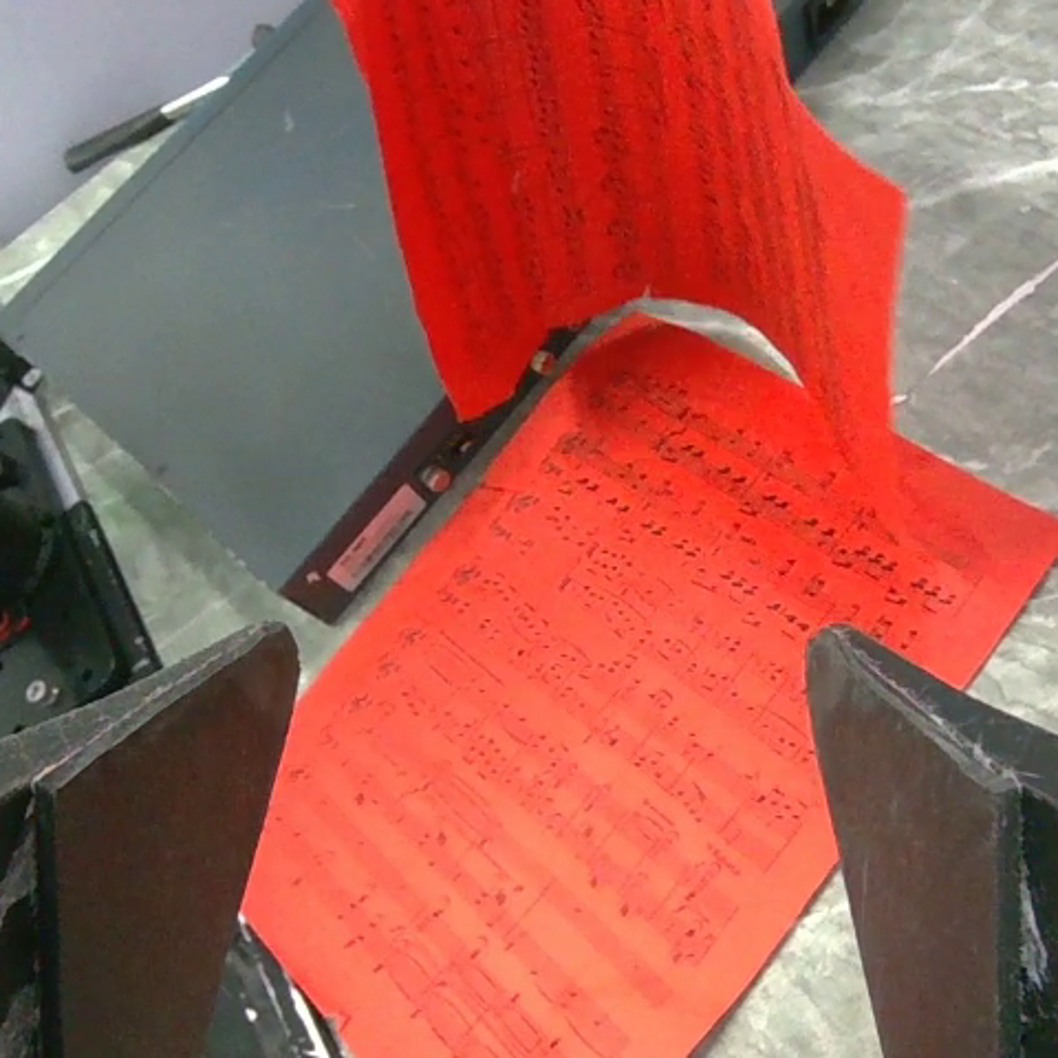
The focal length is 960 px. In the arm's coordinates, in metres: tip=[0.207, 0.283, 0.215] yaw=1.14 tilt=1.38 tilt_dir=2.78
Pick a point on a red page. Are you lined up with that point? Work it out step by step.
Red page: at (545, 854)
Where the gripper would land if lowered straight down: (765, 857)
Offset right in the picture ≈ -0.078 m
Offset up in the picture ≈ 0.005 m
Picture right, in the arm's axes = (cos(yaw), sin(yaw)) = (cos(1.14), sin(1.14)) = (0.418, 0.909)
Picture up, in the arm's axes = (-sin(yaw), cos(yaw)) = (-0.909, 0.418)
Move = offset right * picture right + offset up * picture up = -0.078 * (0.418, 0.909) + 0.005 * (-0.909, 0.418) = (-0.037, -0.069) m
Target = tip + move = (0.207, 0.283) + (-0.037, -0.069) = (0.170, 0.214) m
Length of the move = sqrt((-0.037)^2 + (-0.069)^2) = 0.078 m
Lined up (within 0.02 m)? 0.078 >= 0.02, so no
